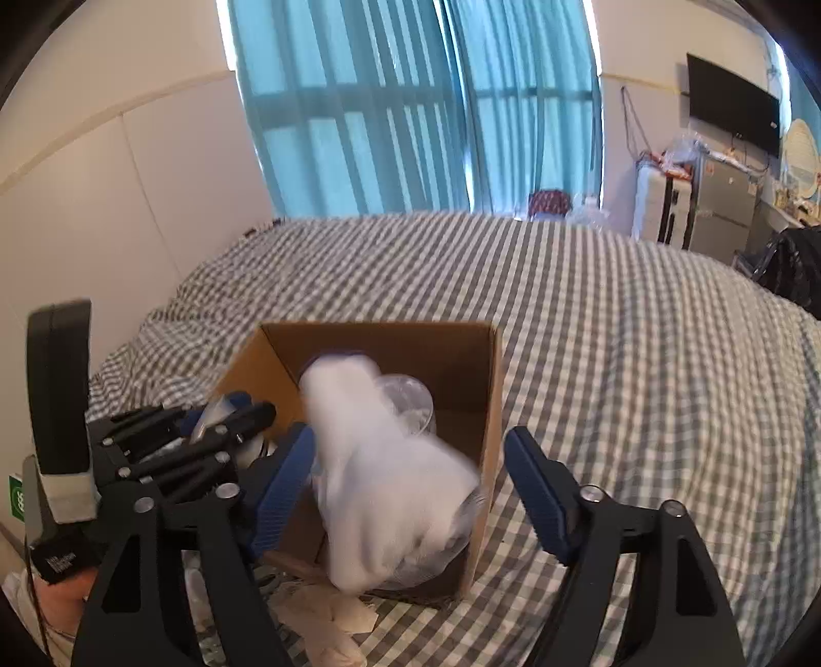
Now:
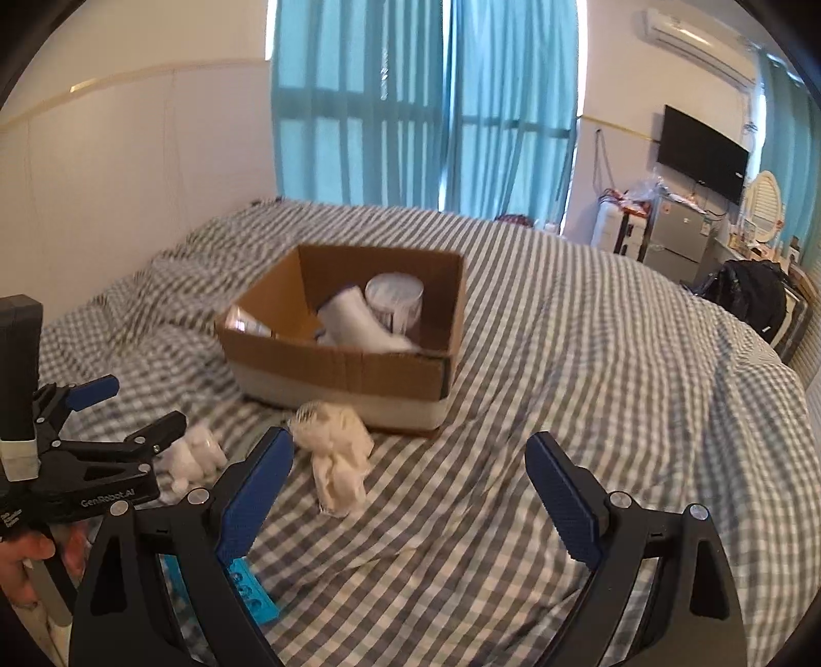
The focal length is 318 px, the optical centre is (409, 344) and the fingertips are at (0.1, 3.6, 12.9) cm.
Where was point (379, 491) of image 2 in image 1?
[386, 664]
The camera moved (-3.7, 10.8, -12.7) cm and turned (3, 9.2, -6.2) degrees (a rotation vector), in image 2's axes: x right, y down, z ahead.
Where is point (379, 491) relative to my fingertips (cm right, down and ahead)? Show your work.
Match in image 1: (386, 664)
Lens distortion: too large to triangulate
Depth ≈ 24.4 cm
Right of the camera ≈ -2.5 cm
Down from the camera ≈ 12.2 cm
From the fingertips = (right, down, depth) - fingertips = (-2.5, 12.2, 24.4) - (0.1, 3.6, 12.9) = (-2.6, 8.6, 11.5) cm
Between the fingers? no
